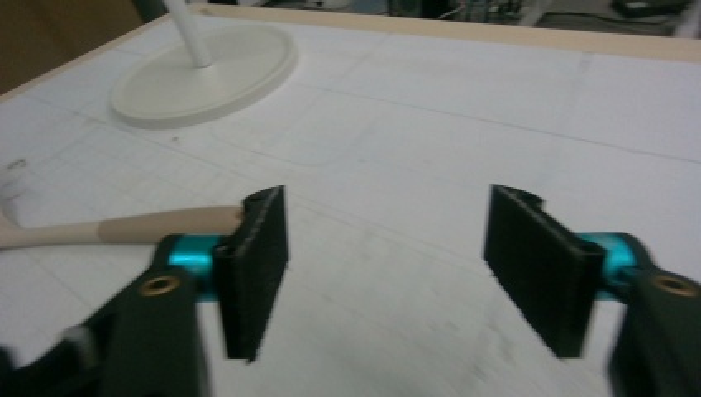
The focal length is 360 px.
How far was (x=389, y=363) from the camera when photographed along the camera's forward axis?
0.538 feet

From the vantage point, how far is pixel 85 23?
1555mm

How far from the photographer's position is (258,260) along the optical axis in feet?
0.269

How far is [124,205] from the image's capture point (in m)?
0.269

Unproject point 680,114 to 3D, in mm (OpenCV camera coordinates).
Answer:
(229, -58, 248)

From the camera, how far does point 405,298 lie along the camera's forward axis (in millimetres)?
184

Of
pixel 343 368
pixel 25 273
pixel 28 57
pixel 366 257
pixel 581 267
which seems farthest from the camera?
pixel 28 57

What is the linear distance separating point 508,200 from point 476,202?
0.133m

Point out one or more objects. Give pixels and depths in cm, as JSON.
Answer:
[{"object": "handle", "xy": [124, 227], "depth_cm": 23.5}]

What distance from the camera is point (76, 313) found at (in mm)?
208

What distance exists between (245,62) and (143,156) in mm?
151

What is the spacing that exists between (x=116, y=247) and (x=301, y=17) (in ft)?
1.293

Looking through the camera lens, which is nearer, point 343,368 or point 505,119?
point 343,368

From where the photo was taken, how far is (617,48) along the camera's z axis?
0.318m

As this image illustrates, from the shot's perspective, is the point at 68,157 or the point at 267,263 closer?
the point at 267,263

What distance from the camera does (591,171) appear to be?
225 mm

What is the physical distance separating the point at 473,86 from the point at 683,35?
1.700 m

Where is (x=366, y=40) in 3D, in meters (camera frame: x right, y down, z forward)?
(0.018, -0.179, 0.407)
